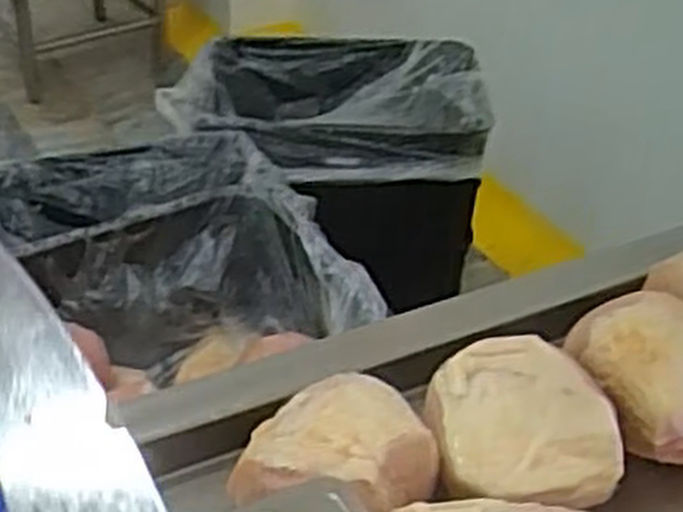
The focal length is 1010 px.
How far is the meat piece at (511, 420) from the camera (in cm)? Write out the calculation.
Edge pixels: (422, 415), (617, 417)
Actual size ≈ 12.9 cm
Size in pixels = √((617 - 422)² + (417 - 415)²) = 195 px
Distance from the camera = focal length · actual size / size in pixels = 1010 · 12.9 / 195 = 66.8 cm
